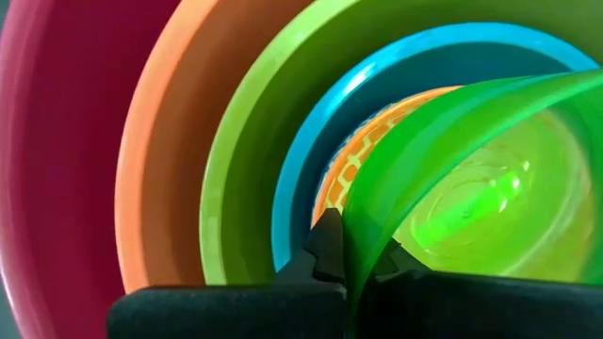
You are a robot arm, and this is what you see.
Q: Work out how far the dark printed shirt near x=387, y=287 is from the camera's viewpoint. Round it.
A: I can't see the dark printed shirt here.
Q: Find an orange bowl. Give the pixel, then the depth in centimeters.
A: x=165, y=141, 10 centimetres
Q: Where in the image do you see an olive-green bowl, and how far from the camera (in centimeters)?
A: x=254, y=141, 11 centimetres
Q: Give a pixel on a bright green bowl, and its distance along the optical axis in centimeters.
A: x=462, y=179, 12 centimetres
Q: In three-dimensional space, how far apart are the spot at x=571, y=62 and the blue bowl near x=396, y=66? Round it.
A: About 7 centimetres
